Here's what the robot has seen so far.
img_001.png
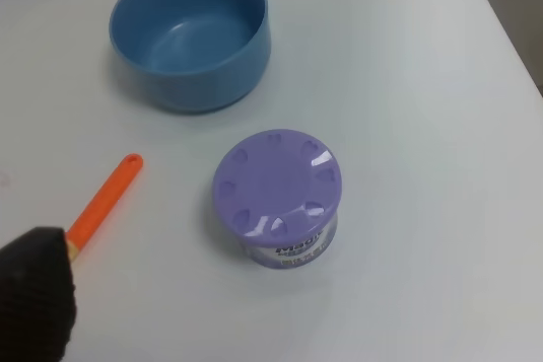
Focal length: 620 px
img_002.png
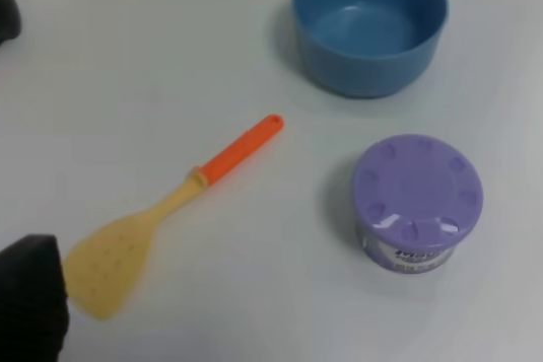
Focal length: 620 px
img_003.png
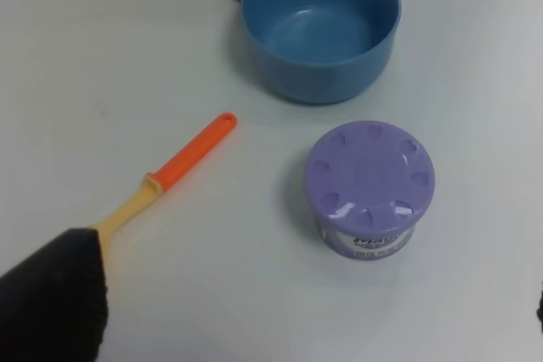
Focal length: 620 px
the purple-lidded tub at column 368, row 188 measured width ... 75 millimetres
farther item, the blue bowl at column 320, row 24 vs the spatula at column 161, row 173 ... the blue bowl
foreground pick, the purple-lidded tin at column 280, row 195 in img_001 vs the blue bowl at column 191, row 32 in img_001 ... the purple-lidded tin
